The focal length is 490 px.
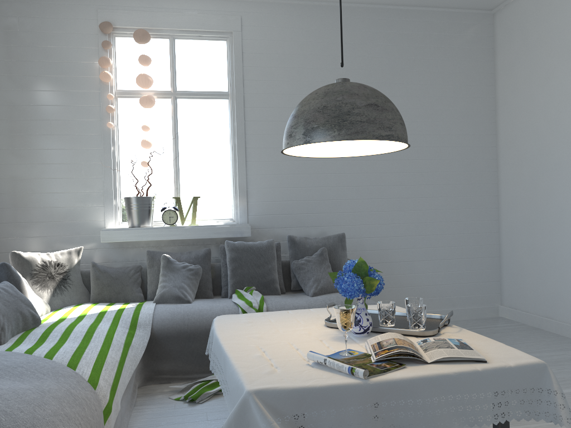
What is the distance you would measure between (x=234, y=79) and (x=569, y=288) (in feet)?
13.3

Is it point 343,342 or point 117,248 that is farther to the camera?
point 117,248

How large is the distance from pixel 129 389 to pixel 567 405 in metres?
2.64

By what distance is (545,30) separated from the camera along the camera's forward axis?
5.11 m

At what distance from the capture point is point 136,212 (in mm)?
4947

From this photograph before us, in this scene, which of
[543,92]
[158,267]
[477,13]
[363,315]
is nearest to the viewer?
[363,315]

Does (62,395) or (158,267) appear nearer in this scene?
(62,395)

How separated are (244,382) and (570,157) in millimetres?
4429

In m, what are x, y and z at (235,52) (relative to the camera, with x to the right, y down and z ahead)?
(-0.54, -1.85, 5.36)

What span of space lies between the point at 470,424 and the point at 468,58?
517cm

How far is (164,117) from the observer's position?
17.4 ft

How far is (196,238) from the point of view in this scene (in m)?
5.02

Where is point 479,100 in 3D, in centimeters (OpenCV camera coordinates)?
(232, -148, 593)

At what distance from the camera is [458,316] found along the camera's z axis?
5870 millimetres

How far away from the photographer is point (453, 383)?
1.72m

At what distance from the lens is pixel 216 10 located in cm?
533

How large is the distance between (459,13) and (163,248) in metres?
4.40

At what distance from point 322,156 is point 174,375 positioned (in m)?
2.29

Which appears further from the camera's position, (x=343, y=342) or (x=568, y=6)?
(x=568, y=6)

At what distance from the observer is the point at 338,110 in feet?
6.77

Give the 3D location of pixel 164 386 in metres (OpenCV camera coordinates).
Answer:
(-0.94, 1.27, 3.83)

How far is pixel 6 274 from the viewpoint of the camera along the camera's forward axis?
11.7 ft

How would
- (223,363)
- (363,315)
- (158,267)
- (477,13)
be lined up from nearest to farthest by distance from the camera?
(223,363), (363,315), (158,267), (477,13)
